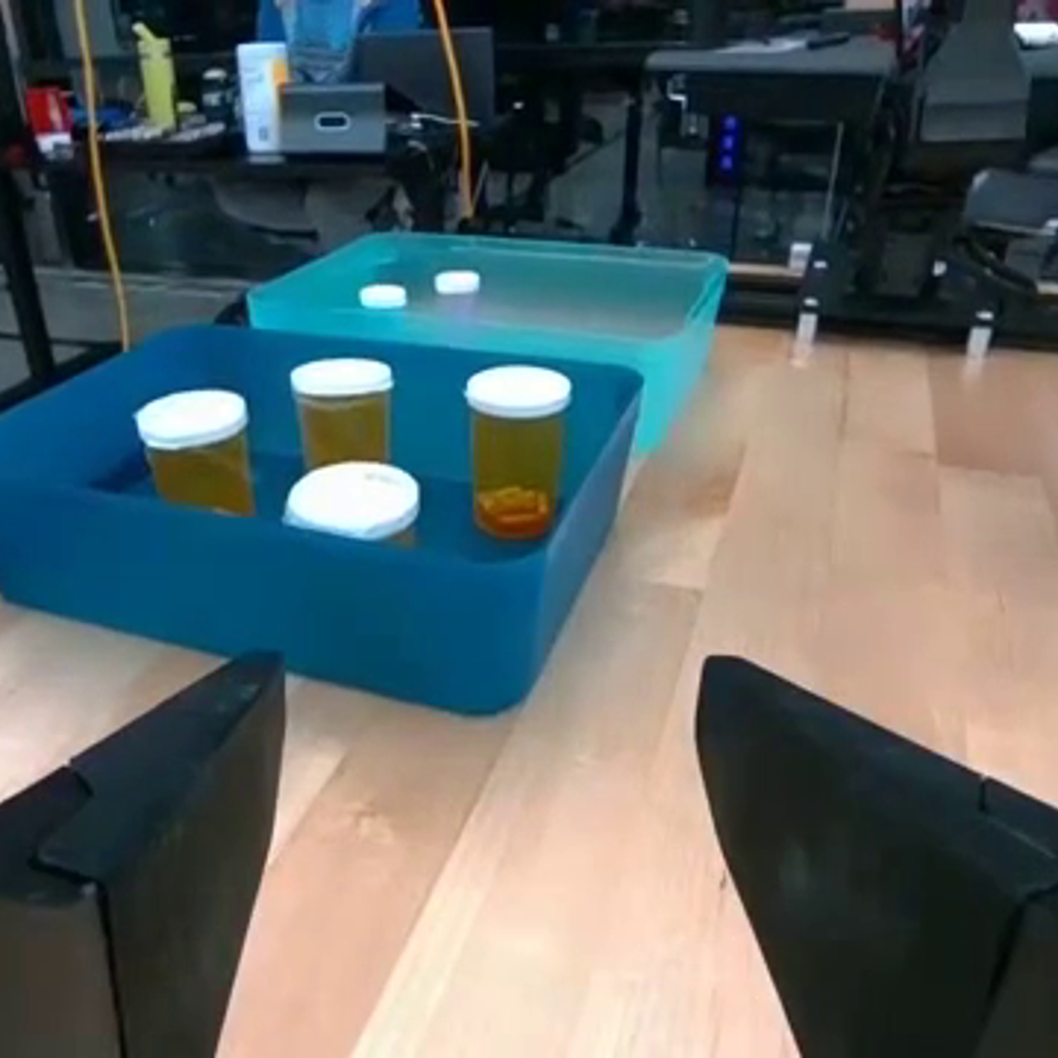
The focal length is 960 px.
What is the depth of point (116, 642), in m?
0.376
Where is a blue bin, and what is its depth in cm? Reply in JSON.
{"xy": [418, 621], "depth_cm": 31.0}
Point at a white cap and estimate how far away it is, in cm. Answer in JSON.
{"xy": [354, 501], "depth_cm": 32.5}
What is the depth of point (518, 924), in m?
0.257
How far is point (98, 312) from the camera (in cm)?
312.7
